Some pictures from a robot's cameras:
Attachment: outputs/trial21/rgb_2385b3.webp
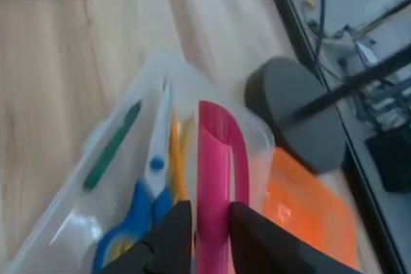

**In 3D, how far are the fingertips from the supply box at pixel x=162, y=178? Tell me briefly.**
Roughly 11.4 cm.

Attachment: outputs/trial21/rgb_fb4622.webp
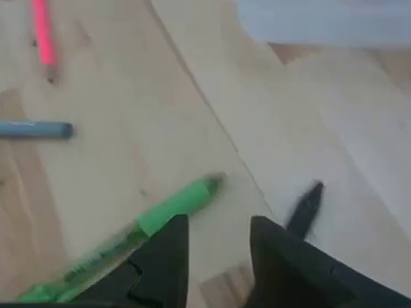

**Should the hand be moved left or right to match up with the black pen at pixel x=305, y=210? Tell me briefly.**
Right, as far as I can tell.

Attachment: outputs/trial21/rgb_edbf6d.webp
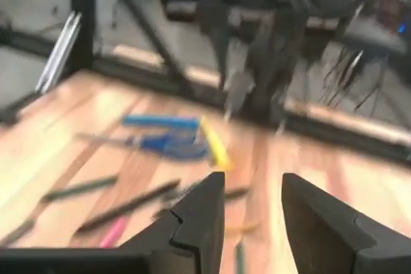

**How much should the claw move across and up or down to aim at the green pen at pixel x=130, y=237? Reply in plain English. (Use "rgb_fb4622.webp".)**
3.6 cm left and 3.3 cm down to line up with the green pen at pixel x=130, y=237.

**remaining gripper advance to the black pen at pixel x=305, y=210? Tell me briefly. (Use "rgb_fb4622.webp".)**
Close to 4.4 cm.

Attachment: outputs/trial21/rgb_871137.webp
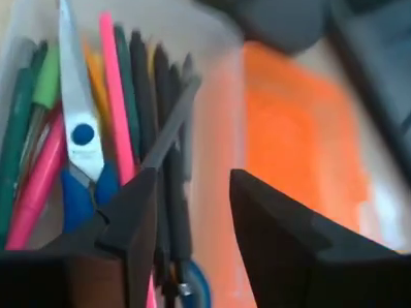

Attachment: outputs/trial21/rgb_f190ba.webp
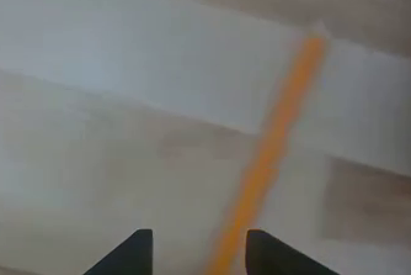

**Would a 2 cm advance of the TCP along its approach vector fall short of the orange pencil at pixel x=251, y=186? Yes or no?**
Yes

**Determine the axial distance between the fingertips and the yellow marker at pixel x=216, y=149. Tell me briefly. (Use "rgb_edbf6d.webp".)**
Around 37.3 cm to go.

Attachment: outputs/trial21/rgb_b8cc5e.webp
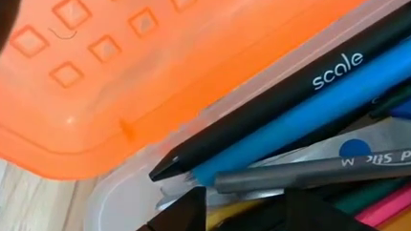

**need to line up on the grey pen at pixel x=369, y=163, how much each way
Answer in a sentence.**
Shift it 3.6 cm right and 1.9 cm up.

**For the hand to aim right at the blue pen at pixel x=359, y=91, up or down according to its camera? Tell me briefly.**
Should be up.

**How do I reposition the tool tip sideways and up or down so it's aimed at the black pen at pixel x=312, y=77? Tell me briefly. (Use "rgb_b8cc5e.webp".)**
Roughly 2.2 cm right and 4.2 cm up.

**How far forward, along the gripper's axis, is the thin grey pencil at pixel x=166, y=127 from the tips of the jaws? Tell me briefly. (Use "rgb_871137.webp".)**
About 6.6 cm along the axis.

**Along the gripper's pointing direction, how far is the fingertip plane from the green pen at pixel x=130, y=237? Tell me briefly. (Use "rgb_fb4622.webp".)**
Approx. 4.8 cm.

